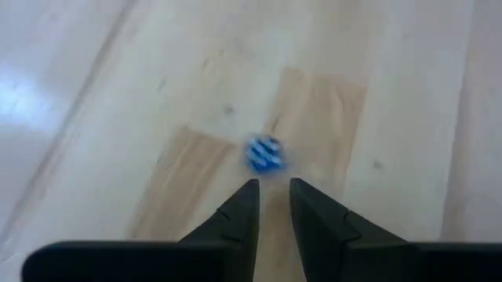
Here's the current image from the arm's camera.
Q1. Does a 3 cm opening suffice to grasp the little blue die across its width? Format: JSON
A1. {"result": true}

